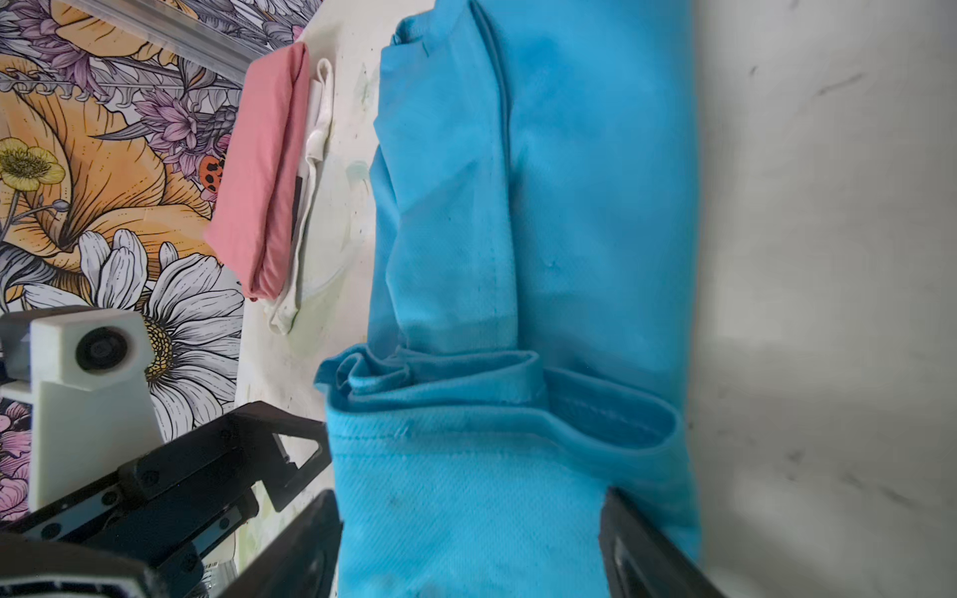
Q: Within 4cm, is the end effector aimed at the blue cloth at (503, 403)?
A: Yes
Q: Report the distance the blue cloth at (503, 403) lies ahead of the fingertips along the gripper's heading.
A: About 0.021m.
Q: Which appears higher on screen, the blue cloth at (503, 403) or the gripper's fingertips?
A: The blue cloth at (503, 403).
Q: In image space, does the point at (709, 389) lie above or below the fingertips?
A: Above.
